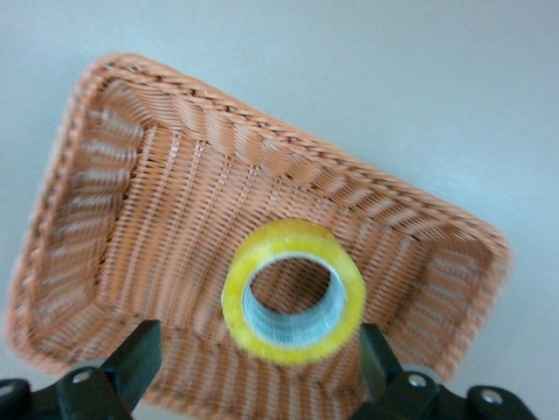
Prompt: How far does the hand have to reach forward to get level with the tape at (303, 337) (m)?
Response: Roughly 0.117 metres.

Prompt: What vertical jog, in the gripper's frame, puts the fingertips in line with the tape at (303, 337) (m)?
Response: Down: 0.053 metres.

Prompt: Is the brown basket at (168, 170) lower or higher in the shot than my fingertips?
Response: Higher.

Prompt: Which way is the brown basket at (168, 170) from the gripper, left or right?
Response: Left.

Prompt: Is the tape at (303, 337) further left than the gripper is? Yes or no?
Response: No.

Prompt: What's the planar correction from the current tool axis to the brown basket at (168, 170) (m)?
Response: Left: 0.086 metres and up: 0.088 metres.

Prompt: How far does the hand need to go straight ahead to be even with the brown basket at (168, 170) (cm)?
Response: Roughly 13.0 centimetres.

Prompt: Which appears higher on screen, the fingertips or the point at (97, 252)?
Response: The point at (97, 252).

